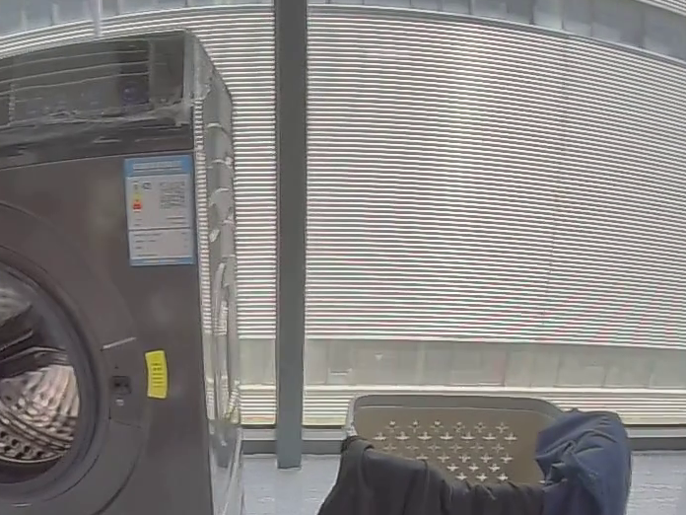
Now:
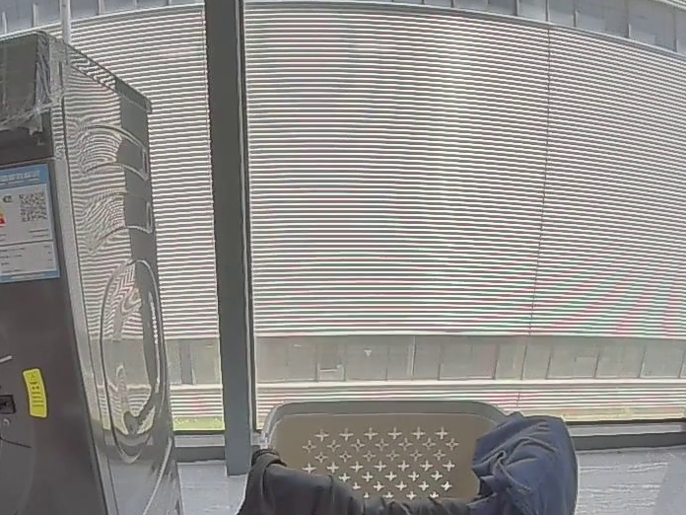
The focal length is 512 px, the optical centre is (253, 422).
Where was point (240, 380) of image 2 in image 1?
[292, 377]
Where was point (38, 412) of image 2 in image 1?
[157, 393]
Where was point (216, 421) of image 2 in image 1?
[266, 416]
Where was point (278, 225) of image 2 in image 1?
[333, 227]
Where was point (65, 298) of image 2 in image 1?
[196, 284]
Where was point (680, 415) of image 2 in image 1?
out of view
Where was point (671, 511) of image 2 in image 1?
out of view
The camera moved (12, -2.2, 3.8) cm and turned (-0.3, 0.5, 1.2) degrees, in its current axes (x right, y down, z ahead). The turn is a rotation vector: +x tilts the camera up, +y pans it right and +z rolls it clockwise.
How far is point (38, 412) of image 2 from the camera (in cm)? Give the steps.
In image 1: (157, 393)
Lens distortion: too large to triangulate
Depth by eye ≈ 53.5 cm
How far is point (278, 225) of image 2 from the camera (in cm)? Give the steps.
In image 1: (333, 227)
Lens distortion: too large to triangulate
Depth by eye ≈ 120.2 cm
